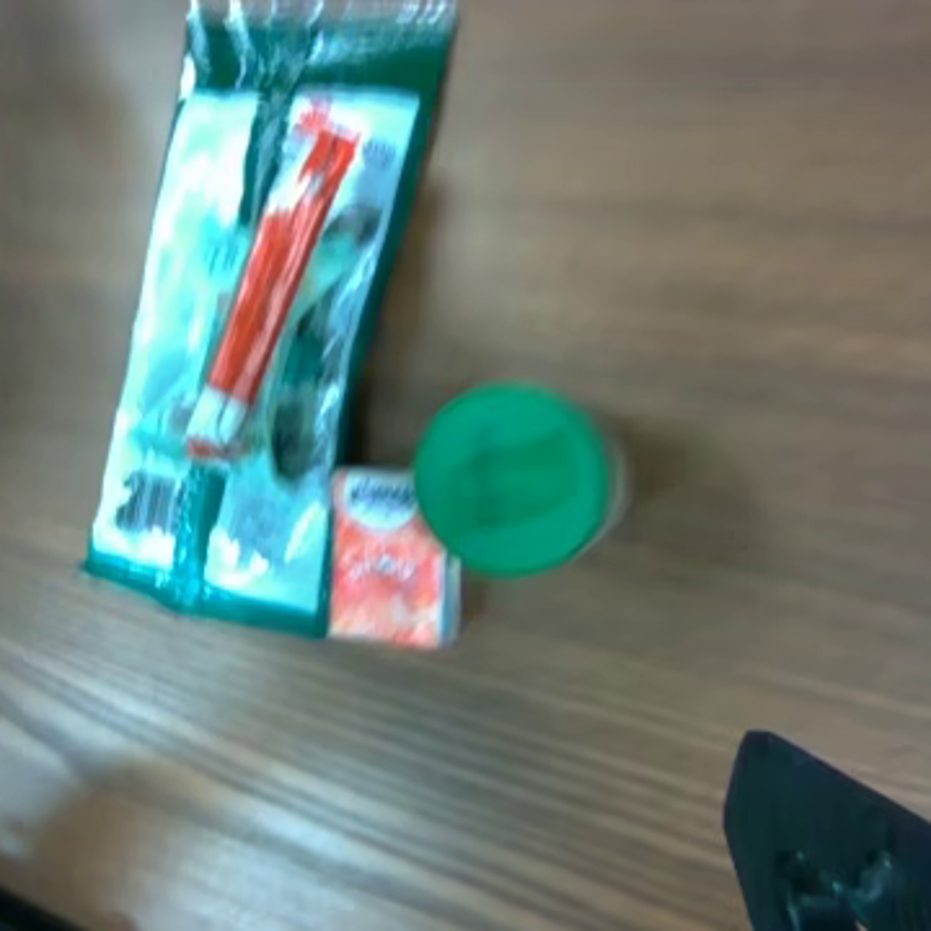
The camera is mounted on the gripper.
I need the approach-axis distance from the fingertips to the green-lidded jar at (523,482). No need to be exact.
approx. 18 cm
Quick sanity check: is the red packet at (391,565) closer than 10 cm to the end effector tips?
no
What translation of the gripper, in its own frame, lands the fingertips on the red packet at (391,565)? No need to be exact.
2 cm to the right / 12 cm down / 24 cm forward
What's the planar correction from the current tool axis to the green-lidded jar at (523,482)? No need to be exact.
6 cm to the right / 5 cm down
